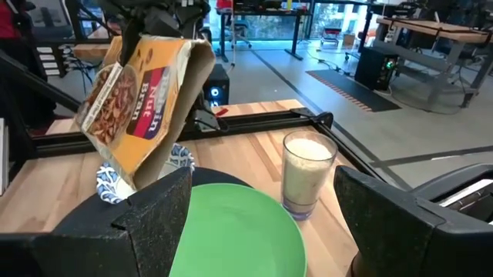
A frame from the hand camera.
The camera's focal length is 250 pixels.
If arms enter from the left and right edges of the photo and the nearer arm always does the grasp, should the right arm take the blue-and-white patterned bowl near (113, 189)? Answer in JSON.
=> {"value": "no"}
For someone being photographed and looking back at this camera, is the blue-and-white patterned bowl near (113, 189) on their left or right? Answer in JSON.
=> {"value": "right"}
